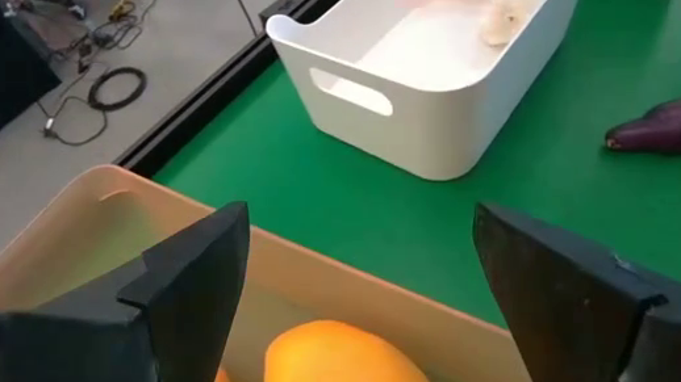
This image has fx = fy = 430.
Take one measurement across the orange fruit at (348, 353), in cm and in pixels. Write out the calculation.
Physical size ≈ 5.7 cm
Edges: (264, 353), (402, 353)
Apparent size = 402 − 264 = 138 px
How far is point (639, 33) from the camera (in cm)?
30.3
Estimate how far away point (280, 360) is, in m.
0.168
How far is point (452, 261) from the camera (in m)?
0.229
